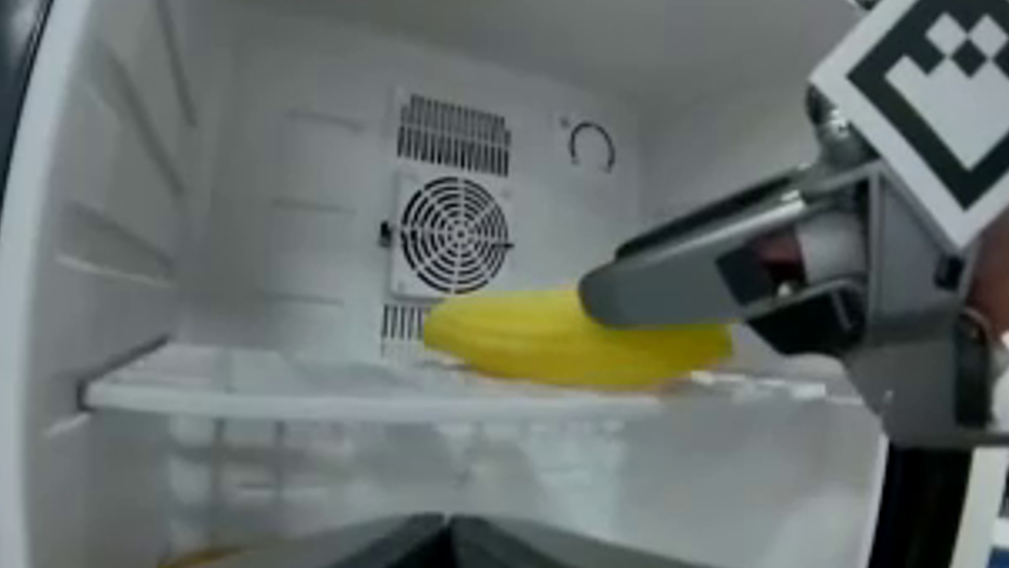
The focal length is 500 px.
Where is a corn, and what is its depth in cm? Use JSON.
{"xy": [566, 342], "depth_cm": 22.2}
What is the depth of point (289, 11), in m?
0.317
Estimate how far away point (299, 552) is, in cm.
9.0
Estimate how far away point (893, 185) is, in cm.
11.7
